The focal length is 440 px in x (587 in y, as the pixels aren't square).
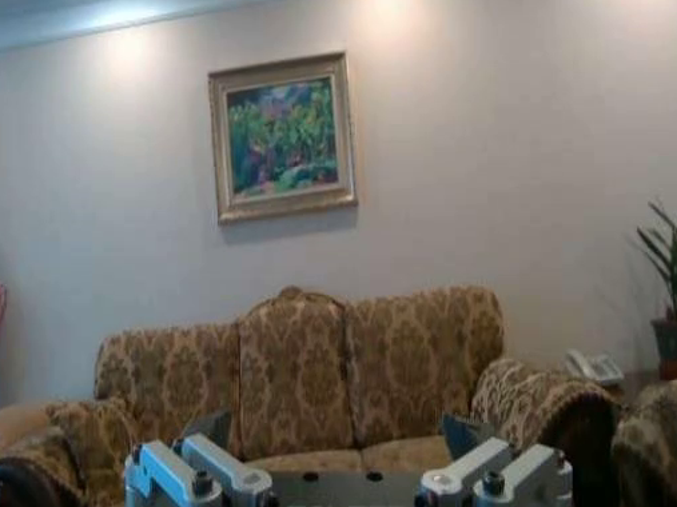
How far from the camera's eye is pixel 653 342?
7.892ft

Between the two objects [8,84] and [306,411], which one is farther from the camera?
[8,84]

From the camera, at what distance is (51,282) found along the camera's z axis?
7.791ft

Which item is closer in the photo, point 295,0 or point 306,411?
point 306,411

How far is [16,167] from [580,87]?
3.21m

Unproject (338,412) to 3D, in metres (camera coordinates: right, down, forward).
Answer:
(-0.003, 0.560, 2.005)

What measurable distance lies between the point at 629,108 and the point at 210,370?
2449 millimetres

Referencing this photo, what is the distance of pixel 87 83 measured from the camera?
97.08 inches

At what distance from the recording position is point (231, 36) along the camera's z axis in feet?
8.18

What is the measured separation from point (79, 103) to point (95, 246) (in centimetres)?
64.1

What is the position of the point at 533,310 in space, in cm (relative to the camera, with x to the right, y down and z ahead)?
(104.7, 23.3, 240.0)

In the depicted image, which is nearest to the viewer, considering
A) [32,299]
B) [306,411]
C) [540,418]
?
[540,418]

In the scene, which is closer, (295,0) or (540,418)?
(540,418)

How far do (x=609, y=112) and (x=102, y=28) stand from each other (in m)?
2.88

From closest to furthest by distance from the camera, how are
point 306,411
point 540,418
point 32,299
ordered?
point 540,418 → point 306,411 → point 32,299

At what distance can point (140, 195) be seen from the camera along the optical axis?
2.42m

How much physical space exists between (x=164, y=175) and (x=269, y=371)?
42.09 inches

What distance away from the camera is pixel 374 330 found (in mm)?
2084

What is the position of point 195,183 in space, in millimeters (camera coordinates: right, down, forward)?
(-813, -297, 2424)

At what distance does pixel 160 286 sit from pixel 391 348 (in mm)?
1309

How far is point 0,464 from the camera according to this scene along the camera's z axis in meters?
1.45

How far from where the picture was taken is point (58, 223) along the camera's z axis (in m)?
2.40

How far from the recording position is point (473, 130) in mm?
2460
